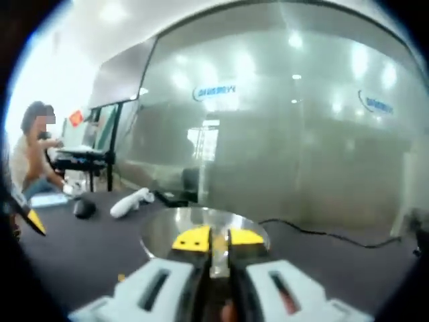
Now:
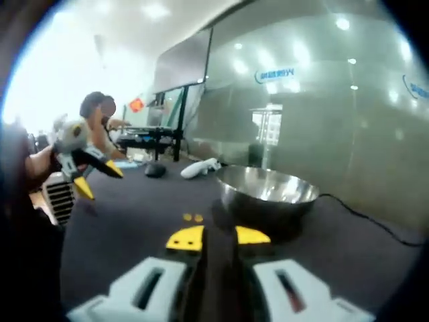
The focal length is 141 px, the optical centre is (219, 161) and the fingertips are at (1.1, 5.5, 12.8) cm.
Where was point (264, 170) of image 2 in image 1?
[201, 207]
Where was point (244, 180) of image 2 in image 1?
[177, 228]
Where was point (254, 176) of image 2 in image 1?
[188, 222]
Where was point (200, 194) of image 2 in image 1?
[133, 239]
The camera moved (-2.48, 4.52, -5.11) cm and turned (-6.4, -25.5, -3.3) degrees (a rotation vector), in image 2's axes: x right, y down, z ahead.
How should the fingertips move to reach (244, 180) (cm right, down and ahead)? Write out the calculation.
Match in image 1: (177, 228)
Lens distortion: too large to triangulate
Depth by eye ≈ 32.1 cm
Right of the camera = (x − centre x) × depth / focal length = (244 − 219) × 32.1 / 141 = 5.7 cm
Down from the camera = (y − centre y) × depth / focal length = (180 − 161) × 32.1 / 141 = 4.3 cm
From the fingertips = (right, down, depth) − fingertips = (5.7, 4.3, 32.1) − (1.1, 5.5, 12.8) = (4.6, -1.2, 19.3) cm
If I closed now, would that point be between the fingertips? no
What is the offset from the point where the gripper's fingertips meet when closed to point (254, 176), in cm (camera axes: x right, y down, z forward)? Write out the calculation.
Match in image 1: (188, 222)
Lens distortion: too large to triangulate
Depth by eye ≈ 33.1 cm
Right of the camera = (x − centre x) × depth / focal length = (254 − 219) × 33.1 / 141 = 8.2 cm
Down from the camera = (y − centre y) × depth / focal length = (176 − 161) × 33.1 / 141 = 3.5 cm
From the fingertips = (right, down, depth) − fingertips = (8.2, 3.5, 33.1) − (1.1, 5.5, 12.8) = (7.1, -2.0, 20.3) cm
If I closed now, would that point be between the fingertips? no
